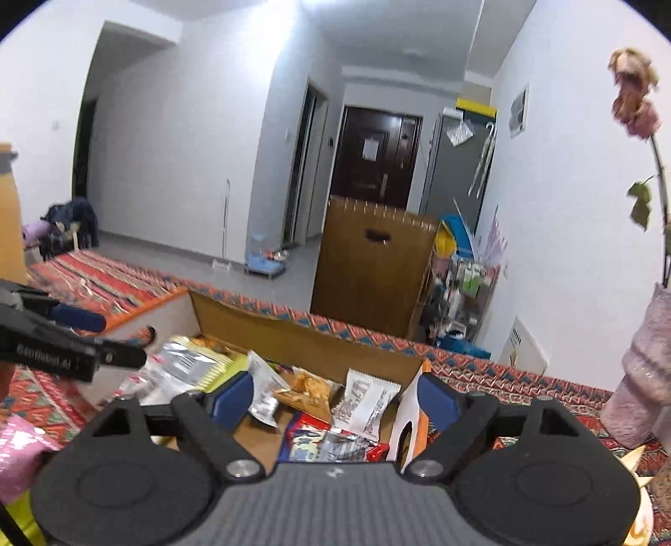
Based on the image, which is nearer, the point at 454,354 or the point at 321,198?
the point at 454,354

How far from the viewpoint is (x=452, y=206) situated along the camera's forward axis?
260.9 cm

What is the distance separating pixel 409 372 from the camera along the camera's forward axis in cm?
34.2

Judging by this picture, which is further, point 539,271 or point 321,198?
point 321,198

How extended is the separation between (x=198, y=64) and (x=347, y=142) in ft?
8.350

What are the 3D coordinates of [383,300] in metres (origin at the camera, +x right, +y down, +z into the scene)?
(0.161, -0.012, 1.078)

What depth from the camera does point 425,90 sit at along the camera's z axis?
3.577 metres

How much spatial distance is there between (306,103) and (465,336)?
10.037 ft

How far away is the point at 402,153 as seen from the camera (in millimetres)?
4103

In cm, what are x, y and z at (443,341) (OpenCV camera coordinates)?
(56.6, 20.0, 158.9)

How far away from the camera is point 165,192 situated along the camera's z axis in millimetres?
2769

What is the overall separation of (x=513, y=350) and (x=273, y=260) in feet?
7.535

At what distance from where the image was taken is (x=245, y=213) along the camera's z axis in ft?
8.669

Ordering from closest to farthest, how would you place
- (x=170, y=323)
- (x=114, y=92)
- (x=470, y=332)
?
1. (x=170, y=323)
2. (x=470, y=332)
3. (x=114, y=92)

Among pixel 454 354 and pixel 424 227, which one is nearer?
pixel 454 354

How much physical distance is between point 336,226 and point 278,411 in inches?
33.61

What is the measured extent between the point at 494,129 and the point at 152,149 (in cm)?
345.4

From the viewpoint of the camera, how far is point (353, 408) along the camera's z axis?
315 millimetres

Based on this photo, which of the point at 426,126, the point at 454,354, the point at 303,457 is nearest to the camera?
the point at 303,457

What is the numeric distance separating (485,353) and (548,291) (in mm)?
584

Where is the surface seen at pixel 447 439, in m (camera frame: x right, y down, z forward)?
(0.026, 0.033, 0.066)

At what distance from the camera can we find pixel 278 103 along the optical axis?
8.012 feet

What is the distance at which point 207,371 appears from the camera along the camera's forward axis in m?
0.320
